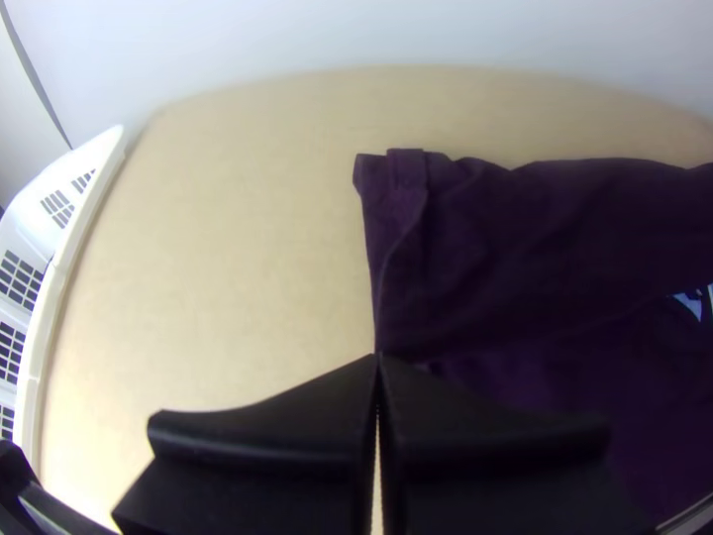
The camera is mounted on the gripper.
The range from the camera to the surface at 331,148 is twenty-nine centimetres.
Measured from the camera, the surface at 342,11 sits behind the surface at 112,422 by twenty-one centimetres.
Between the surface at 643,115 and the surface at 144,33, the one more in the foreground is the surface at 643,115.
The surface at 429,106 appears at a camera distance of thirty-one centimetres.
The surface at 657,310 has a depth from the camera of seventeen centimetres.
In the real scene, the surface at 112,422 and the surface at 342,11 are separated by fifty-three centimetres, point to point.
